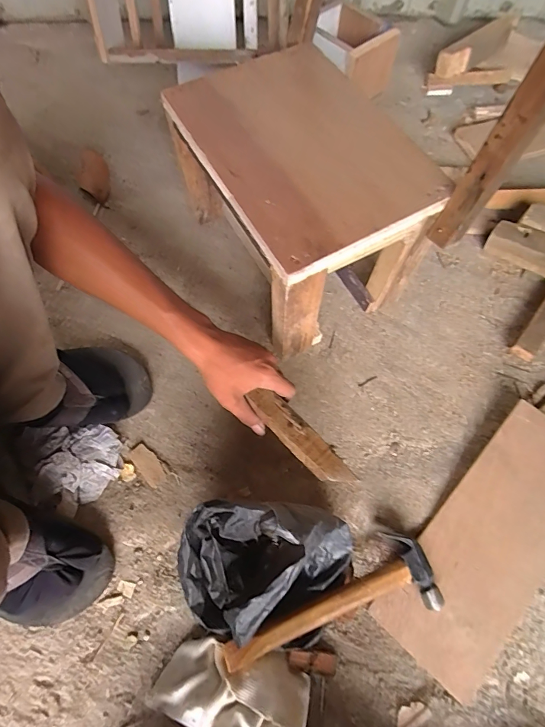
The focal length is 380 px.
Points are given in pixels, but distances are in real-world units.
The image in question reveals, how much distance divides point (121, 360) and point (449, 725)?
58.6cm

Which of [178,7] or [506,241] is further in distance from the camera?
[178,7]

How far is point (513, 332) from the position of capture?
1.915 feet

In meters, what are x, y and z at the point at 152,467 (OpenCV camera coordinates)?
(-0.158, 0.137, 0.503)

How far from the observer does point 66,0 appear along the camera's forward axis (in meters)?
0.80

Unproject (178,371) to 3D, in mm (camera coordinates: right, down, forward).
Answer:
(-139, 12, 562)

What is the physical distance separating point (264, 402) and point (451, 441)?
0.28 metres

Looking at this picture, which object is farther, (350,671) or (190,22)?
(190,22)

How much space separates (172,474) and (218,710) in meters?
0.25

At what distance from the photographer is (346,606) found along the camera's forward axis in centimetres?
42.9

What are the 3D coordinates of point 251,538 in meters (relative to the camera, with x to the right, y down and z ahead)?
(-0.024, 0.191, 0.416)

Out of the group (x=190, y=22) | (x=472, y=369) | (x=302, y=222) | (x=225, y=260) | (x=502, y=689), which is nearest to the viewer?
(x=302, y=222)

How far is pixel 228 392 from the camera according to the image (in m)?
0.43

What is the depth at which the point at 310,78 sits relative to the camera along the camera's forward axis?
498 mm

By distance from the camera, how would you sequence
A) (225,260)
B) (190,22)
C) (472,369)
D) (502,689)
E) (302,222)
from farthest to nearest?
(190,22) → (225,260) → (472,369) → (502,689) → (302,222)

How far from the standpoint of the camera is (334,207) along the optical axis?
15.78 inches

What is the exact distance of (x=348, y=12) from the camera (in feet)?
2.47

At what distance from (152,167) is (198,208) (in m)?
0.19

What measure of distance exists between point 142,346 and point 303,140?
1.176ft

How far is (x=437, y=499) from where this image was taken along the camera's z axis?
0.50 meters

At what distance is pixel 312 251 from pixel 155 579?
42.7cm

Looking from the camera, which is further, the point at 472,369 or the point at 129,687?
the point at 472,369

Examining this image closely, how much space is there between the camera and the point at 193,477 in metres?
0.51
